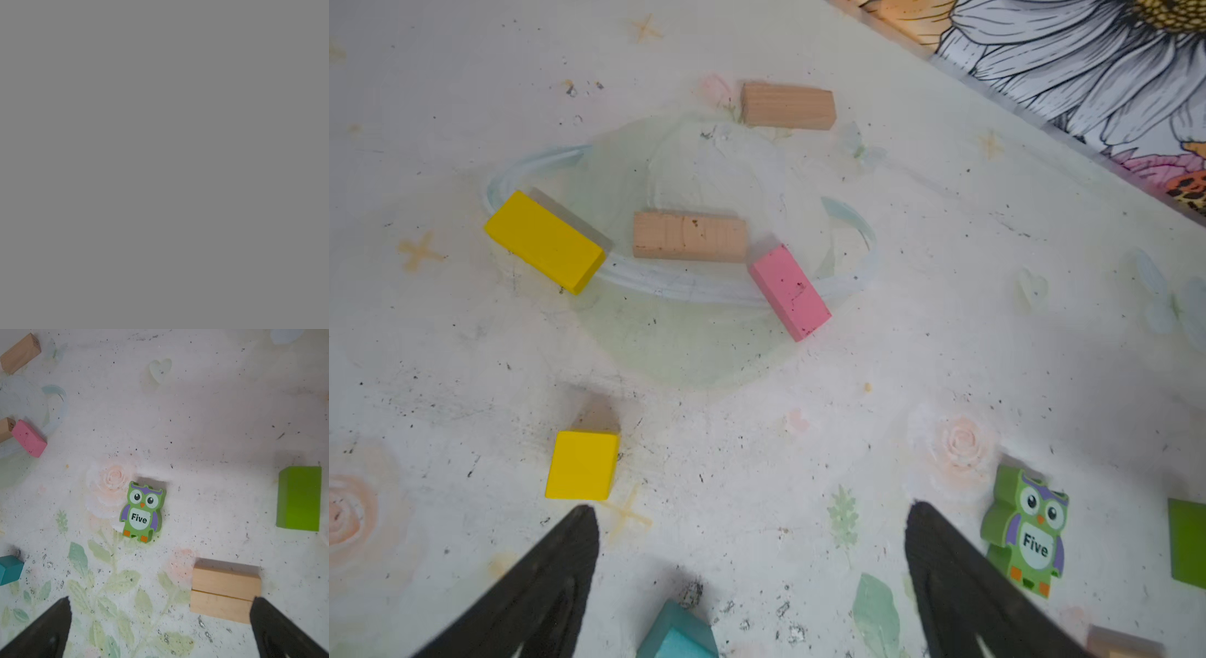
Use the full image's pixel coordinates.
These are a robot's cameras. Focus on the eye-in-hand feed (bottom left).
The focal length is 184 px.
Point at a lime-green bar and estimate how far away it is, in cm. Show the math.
Position in the image: (298, 498)
Endpoints: (297, 529), (301, 466)
Apparent size = √((301 - 297)² + (529 - 466)²) = 63 px
Physical size ≈ 6.0 cm
Depth = focal length · physical size / apparent size = 184 · 6.0 / 63 = 17.5 cm
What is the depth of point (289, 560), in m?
0.21
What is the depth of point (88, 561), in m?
0.28
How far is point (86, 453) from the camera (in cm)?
28.8
